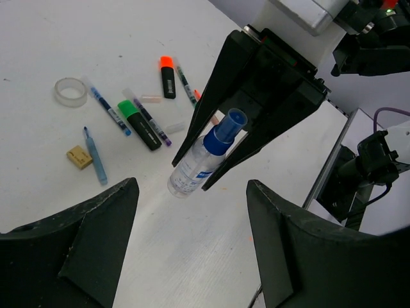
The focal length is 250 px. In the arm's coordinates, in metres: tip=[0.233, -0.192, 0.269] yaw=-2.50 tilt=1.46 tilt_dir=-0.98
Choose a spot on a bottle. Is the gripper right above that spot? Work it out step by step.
Bottle: at (199, 160)
Where the gripper would land: (135, 259)
Gap right in the image ≈ 0.022 m
Gap up in the image ≈ 0.048 m
Image right, in the arm's axes = (cos(yaw), sin(yaw)) = (cos(-2.50), sin(-2.50)) = (-0.801, -0.598)
Image up, in the arm's axes = (-sin(yaw), cos(yaw)) = (0.598, -0.801)
Move = gap right × image right + gap up × image up = 0.022 × (-0.801, -0.598) + 0.048 × (0.598, -0.801) = (0.011, -0.052) m
New position = tip + move = (0.233, -0.192) + (0.011, -0.052) = (0.244, -0.244) m
Length of the move = √(0.011² + (-0.052)²) = 0.053 m
Lined up (within 0.02 m)? 0.053 ≥ 0.02, so no
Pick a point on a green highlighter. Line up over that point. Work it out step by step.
Green highlighter: at (139, 123)
Where the gripper would land: (135, 259)
Gap right in the image ≈ -0.025 m
Gap up in the image ≈ 0.219 m
Image right, in the arm's axes = (cos(yaw), sin(yaw)) = (cos(-2.50), sin(-2.50)) = (-0.801, -0.598)
Image up, in the arm's axes = (-sin(yaw), cos(yaw)) = (0.598, -0.801)
Move = gap right × image right + gap up × image up = -0.025 × (-0.801, -0.598) + 0.219 × (0.598, -0.801) = (0.151, -0.160) m
New position = tip + move = (0.233, -0.192) + (0.151, -0.160) = (0.384, -0.352) m
Length of the move = √(0.151² + (-0.160)²) = 0.220 m
Lined up already (within 0.02 m)? 0.220 ≥ 0.02, so no
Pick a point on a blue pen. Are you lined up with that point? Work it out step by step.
Blue pen: at (95, 154)
Where the gripper would land: (135, 259)
Gap right in the image ≈ -0.084 m
Gap up in the image ≈ 0.146 m
Image right, in the arm's axes = (cos(yaw), sin(yaw)) = (cos(-2.50), sin(-2.50)) = (-0.801, -0.598)
Image up, in the arm's axes = (-sin(yaw), cos(yaw)) = (0.598, -0.801)
Move = gap right × image right + gap up × image up = -0.084 × (-0.801, -0.598) + 0.146 × (0.598, -0.801) = (0.155, -0.067) m
New position = tip + move = (0.233, -0.192) + (0.155, -0.067) = (0.388, -0.259) m
Length of the move = √(0.155² + (-0.067)²) = 0.169 m
Lined up (within 0.02 m)? 0.169 ≥ 0.02, so no
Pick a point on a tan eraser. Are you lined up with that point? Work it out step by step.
Tan eraser: at (79, 157)
Where the gripper would land: (135, 259)
Gap right in the image ≈ -0.104 m
Gap up in the image ≈ 0.136 m
Image right, in the arm's axes = (cos(yaw), sin(yaw)) = (cos(-2.50), sin(-2.50)) = (-0.801, -0.598)
Image up, in the arm's axes = (-sin(yaw), cos(yaw)) = (0.598, -0.801)
Move = gap right × image right + gap up × image up = -0.104 × (-0.801, -0.598) + 0.136 × (0.598, -0.801) = (0.165, -0.047) m
New position = tip + move = (0.233, -0.192) + (0.165, -0.047) = (0.398, -0.239) m
Length of the move = √(0.165² + (-0.047)²) = 0.172 m
Lined up (within 0.02 m)? 0.172 ≥ 0.02, so no
